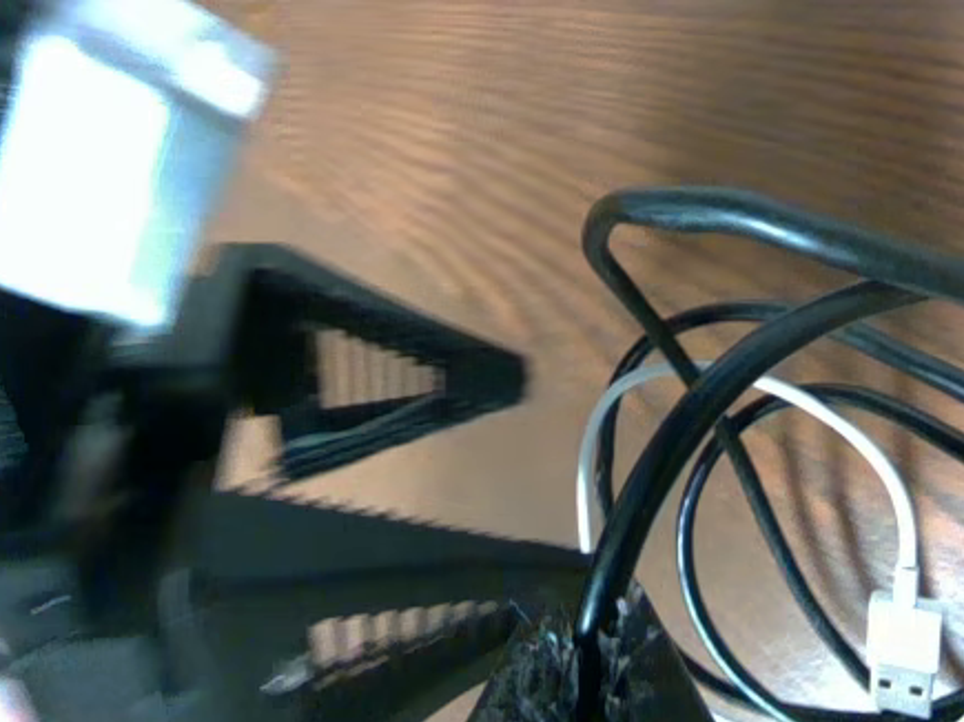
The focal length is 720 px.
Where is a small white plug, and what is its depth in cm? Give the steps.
Location: (907, 621)
Endpoints: (898, 712), (907, 601)
Size in the image = sqrt((907 - 898)^2 + (712 - 601)^2) = 111 px
Real size: about 2.7 cm
Depth = focal length * real size / size in the image = 720 * 2.7 / 111 = 17.5 cm
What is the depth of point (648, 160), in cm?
27.6
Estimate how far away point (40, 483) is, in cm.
11.7
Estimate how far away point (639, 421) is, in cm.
26.6
